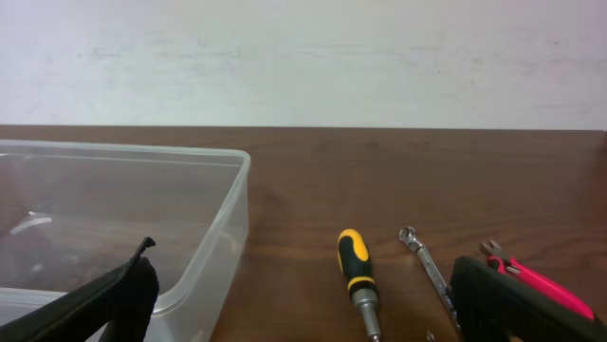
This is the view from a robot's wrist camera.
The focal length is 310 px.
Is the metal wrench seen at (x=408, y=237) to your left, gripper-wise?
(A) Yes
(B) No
(B) No
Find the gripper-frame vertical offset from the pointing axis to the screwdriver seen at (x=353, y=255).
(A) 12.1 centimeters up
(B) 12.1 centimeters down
(B) 12.1 centimeters down
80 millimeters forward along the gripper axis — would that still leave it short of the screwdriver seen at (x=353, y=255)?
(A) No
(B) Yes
(B) Yes
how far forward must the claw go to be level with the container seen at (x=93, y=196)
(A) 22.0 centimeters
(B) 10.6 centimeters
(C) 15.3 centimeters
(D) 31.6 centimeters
(A) 22.0 centimeters
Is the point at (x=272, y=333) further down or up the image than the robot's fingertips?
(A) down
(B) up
(A) down
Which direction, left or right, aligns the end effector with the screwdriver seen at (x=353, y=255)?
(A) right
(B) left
(A) right
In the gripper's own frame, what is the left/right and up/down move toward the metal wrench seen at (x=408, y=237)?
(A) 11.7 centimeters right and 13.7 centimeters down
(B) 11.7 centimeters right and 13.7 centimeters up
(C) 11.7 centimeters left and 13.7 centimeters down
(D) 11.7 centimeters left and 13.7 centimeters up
(A) 11.7 centimeters right and 13.7 centimeters down
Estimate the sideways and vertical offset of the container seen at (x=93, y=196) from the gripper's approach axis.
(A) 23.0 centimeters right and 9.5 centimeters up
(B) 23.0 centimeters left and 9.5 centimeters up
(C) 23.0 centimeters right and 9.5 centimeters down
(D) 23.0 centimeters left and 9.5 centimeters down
(D) 23.0 centimeters left and 9.5 centimeters down
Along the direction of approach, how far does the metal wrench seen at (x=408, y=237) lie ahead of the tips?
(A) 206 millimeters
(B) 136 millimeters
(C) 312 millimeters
(A) 206 millimeters
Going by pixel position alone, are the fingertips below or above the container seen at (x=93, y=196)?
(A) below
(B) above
(A) below
